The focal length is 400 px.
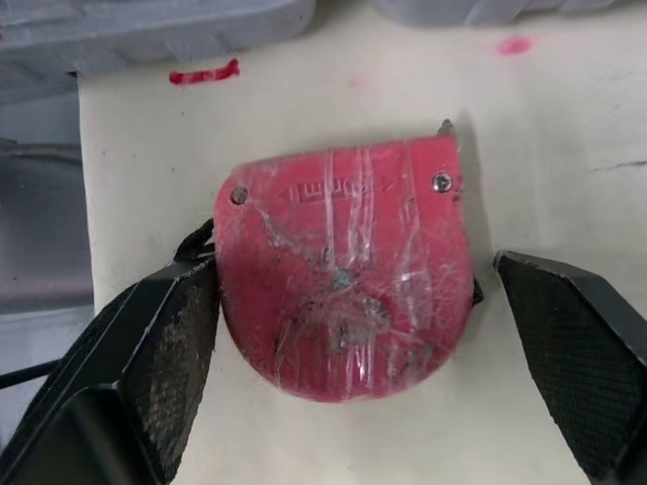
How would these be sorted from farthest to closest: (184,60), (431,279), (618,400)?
(184,60) > (431,279) > (618,400)

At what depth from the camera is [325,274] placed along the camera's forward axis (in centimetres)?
8.6

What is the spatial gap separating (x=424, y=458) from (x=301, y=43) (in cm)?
11.3

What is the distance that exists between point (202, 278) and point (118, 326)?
0.084 ft

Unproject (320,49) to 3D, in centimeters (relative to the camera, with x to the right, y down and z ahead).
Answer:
(-0.1, -5.3, 10.7)

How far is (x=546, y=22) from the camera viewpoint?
10.5 centimetres

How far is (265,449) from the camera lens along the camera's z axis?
0.10 m

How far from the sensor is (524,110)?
0.346 ft

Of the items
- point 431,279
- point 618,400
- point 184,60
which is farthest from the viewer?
point 184,60

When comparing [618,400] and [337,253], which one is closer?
[618,400]

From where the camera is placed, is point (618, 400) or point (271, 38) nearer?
point (618, 400)

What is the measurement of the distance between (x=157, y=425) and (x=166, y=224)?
0.186 feet

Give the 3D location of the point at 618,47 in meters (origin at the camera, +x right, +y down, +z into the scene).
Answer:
(0.079, -0.052, 0.105)

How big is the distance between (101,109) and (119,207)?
28mm

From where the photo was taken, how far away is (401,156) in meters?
0.09

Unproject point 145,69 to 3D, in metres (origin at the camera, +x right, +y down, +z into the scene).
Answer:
(-0.049, -0.047, 0.107)

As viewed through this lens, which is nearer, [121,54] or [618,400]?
[618,400]

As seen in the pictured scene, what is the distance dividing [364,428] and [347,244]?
0.164ft

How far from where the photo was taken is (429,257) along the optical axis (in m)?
0.09

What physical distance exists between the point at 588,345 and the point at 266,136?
0.09 m

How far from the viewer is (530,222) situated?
10.4 cm

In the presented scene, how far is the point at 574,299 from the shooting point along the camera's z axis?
0.228 ft

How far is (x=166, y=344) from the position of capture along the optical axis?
0.07 metres
